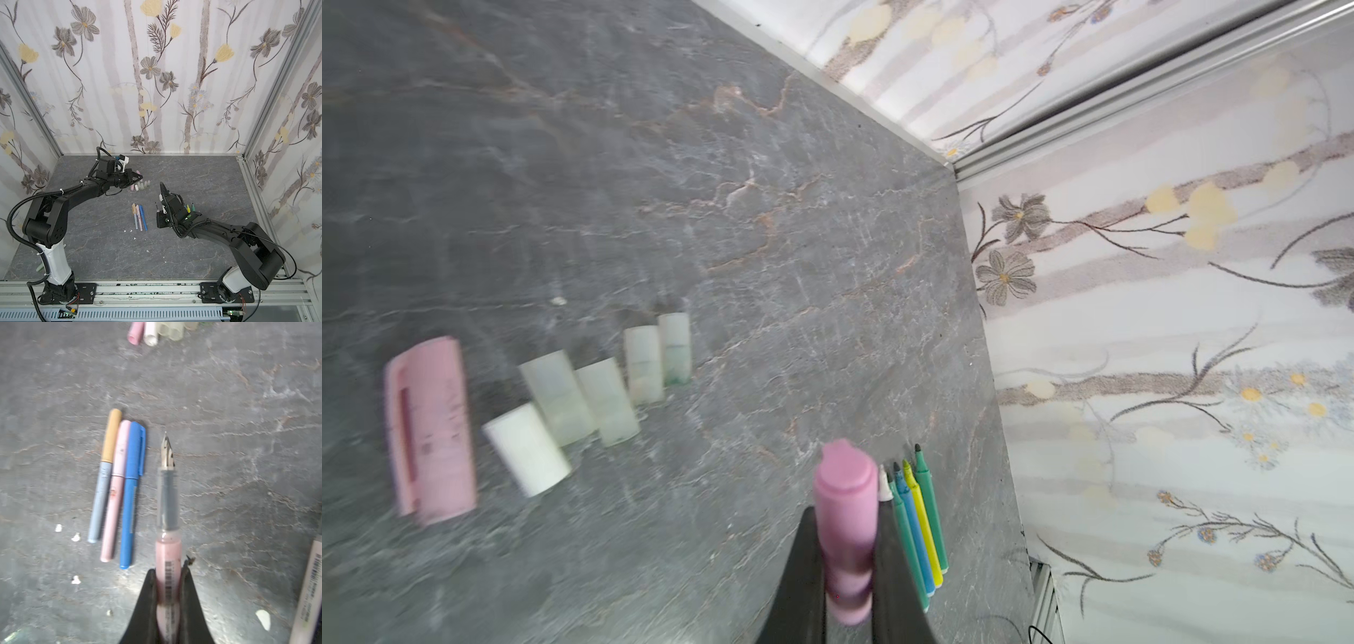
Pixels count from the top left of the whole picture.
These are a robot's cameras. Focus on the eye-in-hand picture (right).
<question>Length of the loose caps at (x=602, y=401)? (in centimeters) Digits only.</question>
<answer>3.5</answer>
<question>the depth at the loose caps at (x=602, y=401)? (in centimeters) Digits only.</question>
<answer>15.8</answer>
